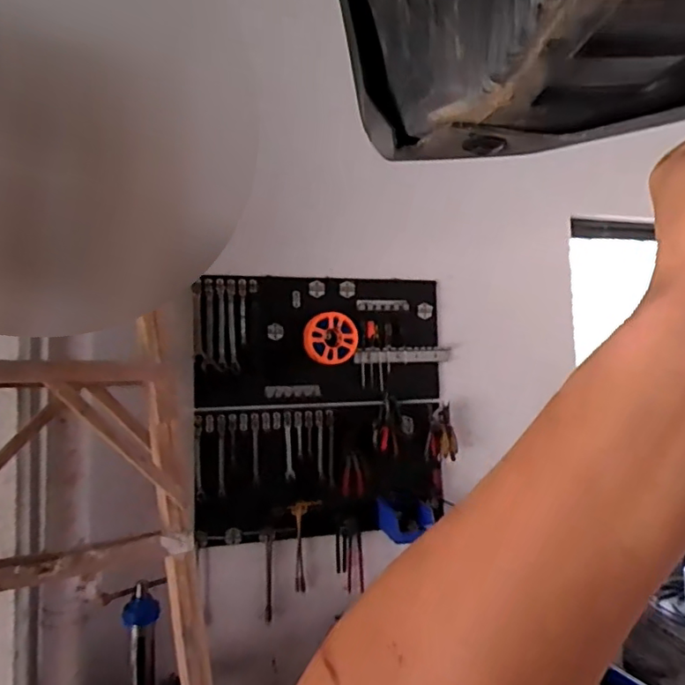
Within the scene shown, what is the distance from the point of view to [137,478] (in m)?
1.548

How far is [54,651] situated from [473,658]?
165.0 cm

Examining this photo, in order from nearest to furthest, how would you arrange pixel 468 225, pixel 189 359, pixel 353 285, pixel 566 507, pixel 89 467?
pixel 566 507, pixel 89 467, pixel 189 359, pixel 353 285, pixel 468 225

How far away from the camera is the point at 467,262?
7.566ft

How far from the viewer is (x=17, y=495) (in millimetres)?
1300

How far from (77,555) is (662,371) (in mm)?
1258

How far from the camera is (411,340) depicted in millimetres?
2056

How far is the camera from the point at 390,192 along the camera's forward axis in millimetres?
2073

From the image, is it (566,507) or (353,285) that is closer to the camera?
(566,507)

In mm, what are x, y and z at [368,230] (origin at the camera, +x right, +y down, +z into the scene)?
(96, -413, 2099)

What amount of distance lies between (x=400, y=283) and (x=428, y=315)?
0.522ft

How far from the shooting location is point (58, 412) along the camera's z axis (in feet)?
4.098

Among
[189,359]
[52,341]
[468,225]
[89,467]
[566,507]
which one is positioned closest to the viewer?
[566,507]

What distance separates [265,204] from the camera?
1.766m

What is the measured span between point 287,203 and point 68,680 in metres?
1.486

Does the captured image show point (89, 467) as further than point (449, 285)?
No

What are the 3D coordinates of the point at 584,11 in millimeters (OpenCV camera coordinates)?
(68, -93, 162)

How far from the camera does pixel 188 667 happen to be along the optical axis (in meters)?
1.298

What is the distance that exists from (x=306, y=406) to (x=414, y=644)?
1.734 m

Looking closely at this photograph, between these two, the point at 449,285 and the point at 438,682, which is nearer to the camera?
the point at 438,682

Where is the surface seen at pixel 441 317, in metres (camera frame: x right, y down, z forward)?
(0.407, -0.103, 2.366)

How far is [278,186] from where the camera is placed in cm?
177.5

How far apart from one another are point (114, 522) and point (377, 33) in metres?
1.500
